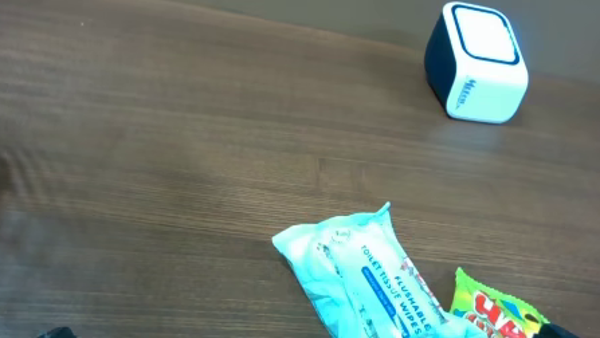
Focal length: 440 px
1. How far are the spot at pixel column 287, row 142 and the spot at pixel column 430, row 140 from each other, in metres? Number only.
0.152
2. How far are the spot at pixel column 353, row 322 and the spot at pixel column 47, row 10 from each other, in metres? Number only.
0.480
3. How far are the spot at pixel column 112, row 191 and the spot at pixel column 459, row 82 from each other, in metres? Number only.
0.354
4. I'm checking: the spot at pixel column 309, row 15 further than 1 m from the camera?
no
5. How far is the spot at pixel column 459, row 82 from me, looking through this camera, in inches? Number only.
18.2
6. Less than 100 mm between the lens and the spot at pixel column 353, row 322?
no
